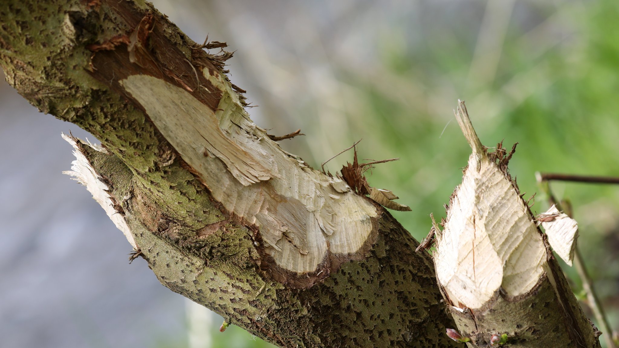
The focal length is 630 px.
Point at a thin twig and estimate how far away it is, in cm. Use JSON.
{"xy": [377, 161], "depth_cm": 29.2}
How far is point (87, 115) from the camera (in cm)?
21.8
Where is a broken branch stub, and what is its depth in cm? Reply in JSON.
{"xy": [501, 261], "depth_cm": 21.9}
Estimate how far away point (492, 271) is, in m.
0.220
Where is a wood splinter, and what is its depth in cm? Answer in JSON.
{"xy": [285, 136], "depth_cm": 28.6}
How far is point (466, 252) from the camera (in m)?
0.226
